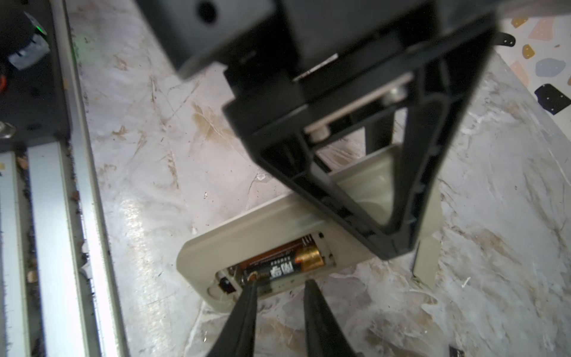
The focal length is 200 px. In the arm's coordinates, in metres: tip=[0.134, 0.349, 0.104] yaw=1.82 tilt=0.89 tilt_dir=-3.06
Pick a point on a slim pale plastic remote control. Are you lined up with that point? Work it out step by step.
Slim pale plastic remote control: pixel (246, 244)
Going straight down, the gripper lands at: (274, 288)
Offset right in the image ~ -0.017 m
Offset up in the image ~ 0.020 m
Image right, in the arm's axes = (cos(yaw), sin(yaw)) = (cos(1.82), sin(1.82)) = (-0.247, 0.969)
Image up, in the arm's axes = (-sin(yaw), cos(yaw)) = (-0.969, -0.247)
Move = offset right * image right + offset up * image up = -0.017 * (-0.247, 0.969) + 0.020 * (-0.969, -0.247) = (-0.015, -0.021) m
Target = tip + move = (0.134, 0.349) + (-0.015, -0.021) = (0.119, 0.328) m
Length of the move = sqrt((-0.015)**2 + (-0.021)**2) = 0.026 m
Lined up (within 0.02 m)? 0.026 >= 0.02, so no
